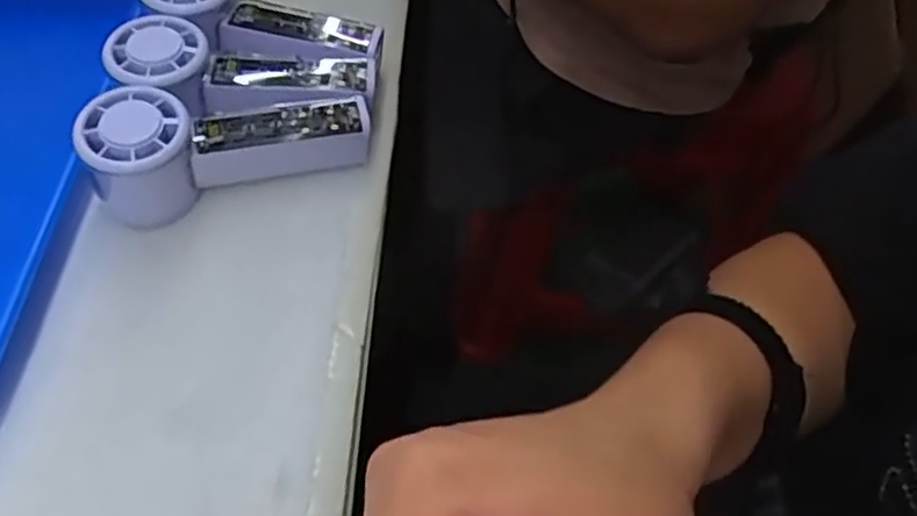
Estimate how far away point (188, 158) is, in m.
0.39
